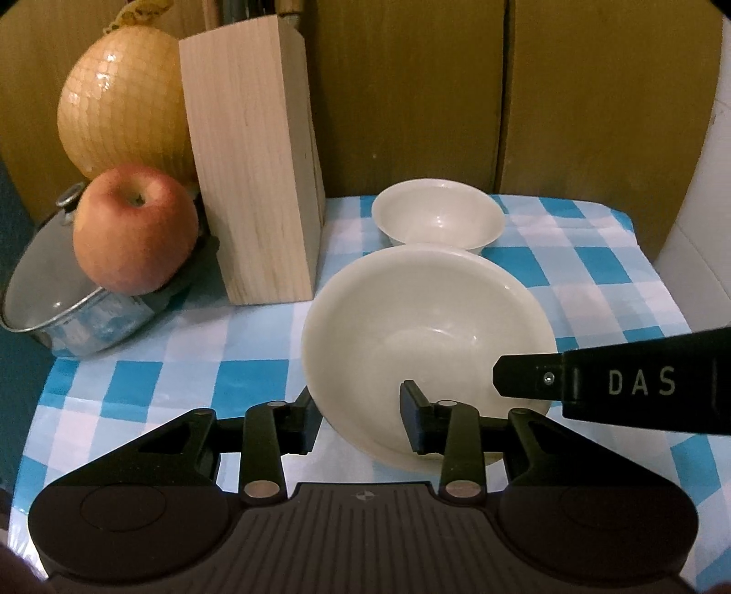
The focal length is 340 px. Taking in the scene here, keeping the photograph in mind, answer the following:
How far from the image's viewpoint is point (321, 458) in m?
0.20

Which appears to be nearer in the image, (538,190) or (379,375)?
(379,375)

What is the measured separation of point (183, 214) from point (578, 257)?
351mm

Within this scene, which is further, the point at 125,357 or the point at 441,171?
the point at 441,171

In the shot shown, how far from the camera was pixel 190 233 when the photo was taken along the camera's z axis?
19.3 centimetres

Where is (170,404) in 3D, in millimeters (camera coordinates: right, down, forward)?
(-147, 70, 222)

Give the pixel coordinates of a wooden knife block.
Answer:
(256, 182)

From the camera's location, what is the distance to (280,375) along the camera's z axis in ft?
0.78

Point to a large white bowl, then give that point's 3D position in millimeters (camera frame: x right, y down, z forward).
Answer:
(425, 310), at (32, 0, 179)

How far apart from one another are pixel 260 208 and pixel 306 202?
4.4 centimetres

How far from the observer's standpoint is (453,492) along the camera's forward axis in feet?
0.20

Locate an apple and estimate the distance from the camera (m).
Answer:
(135, 228), 0.149 m

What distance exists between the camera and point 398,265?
0.565 feet

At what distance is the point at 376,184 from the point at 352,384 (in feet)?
0.96

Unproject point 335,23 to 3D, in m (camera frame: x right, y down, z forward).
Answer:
(-0.029, -0.275, 0.240)

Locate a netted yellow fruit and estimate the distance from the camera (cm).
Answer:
[124, 105], 16.4 cm

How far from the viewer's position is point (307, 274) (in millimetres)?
264

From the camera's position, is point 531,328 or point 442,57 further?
point 442,57

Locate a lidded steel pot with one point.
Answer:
(46,297)

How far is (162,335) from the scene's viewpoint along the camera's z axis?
0.27 metres

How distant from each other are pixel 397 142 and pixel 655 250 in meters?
0.49

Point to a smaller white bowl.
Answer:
(439, 219)

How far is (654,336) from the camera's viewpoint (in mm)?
232
